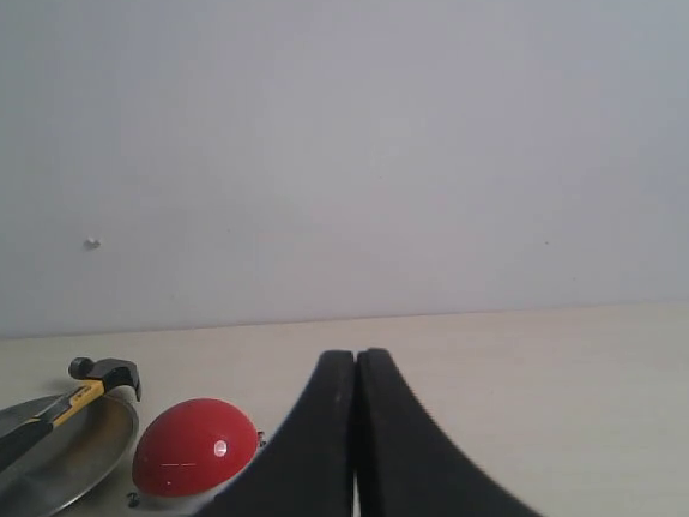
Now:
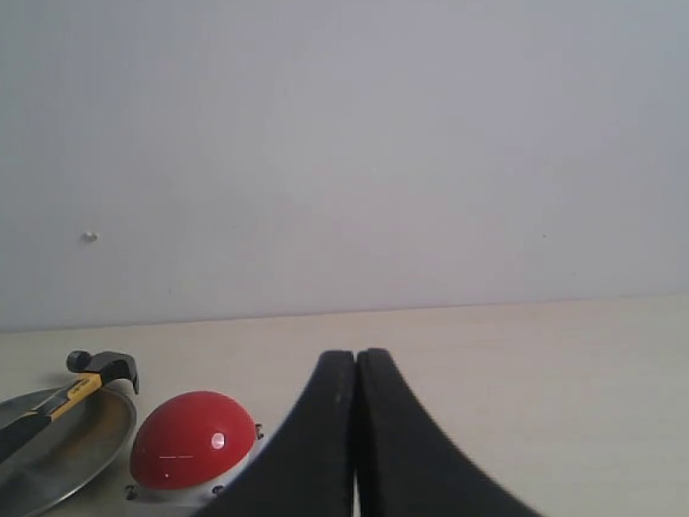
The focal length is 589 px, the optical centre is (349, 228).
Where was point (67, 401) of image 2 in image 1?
[69, 408]
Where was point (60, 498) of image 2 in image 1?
[62, 505]
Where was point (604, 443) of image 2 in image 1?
[607, 451]
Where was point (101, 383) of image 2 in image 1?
[103, 390]
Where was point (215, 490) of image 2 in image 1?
[217, 495]
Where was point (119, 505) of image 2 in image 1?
[121, 513]
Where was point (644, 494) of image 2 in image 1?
[647, 503]
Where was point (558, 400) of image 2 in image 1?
[561, 407]
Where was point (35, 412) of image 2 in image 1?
[37, 419]
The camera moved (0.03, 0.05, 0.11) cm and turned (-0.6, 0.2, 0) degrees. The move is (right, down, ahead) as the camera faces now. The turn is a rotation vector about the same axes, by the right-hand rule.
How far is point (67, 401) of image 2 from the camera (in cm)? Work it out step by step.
In image 1: (69, 408)
Lens distortion: small
Without the rotation = (69, 408) rotated by (0.6, -0.2, 0) degrees = (67, 402)
Shift in y = 402 − 401 = 1 px, too small to triangulate
Estimated depth ≈ 54.7 cm
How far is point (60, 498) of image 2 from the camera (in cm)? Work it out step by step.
In image 1: (62, 505)
Lens distortion: small
Without the rotation = (62, 505) rotated by (0.6, -0.2, 0) degrees = (61, 498)
Shift in x = 61 − 60 = 1 px, too small to triangulate
Estimated depth ≈ 43.7 cm
